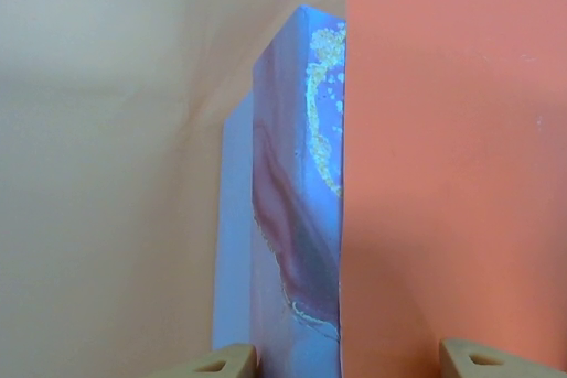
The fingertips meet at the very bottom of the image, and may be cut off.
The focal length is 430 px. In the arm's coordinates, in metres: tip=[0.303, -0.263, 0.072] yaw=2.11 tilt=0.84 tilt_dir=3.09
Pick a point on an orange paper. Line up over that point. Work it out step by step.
Orange paper: at (507, 224)
Where the gripper would land: (344, 361)
Offset right in the image ≈ 0.037 m
Offset up in the image ≈ 0.030 m
Image right, in the arm's axes = (cos(yaw), sin(yaw)) = (cos(2.11), sin(2.11)) = (-0.513, 0.858)
Image up, in the arm's axes = (-sin(yaw), cos(yaw)) = (-0.858, -0.513)
Move = offset right · image right + offset up · image up = 0.037 · (-0.513, 0.858) + 0.030 · (-0.858, -0.513) = (-0.045, 0.016) m
New position = tip + move = (0.303, -0.263) + (-0.045, 0.016) = (0.258, -0.247) m
Length of the move = √((-0.045)² + 0.016²) = 0.048 m
Already lined up (within 0.02 m)? 0.048 ≥ 0.02, so no
